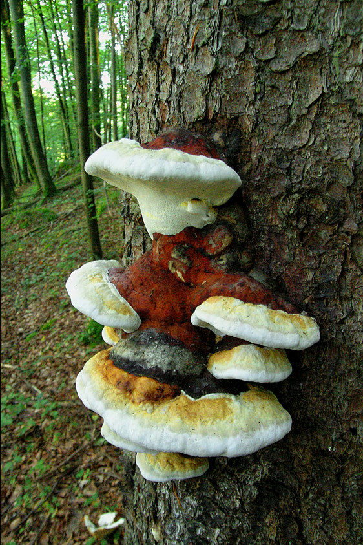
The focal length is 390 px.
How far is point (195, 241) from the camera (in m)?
0.41
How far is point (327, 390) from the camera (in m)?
0.40
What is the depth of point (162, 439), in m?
0.32
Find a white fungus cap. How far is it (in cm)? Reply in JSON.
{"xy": [184, 415], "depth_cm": 33.7}
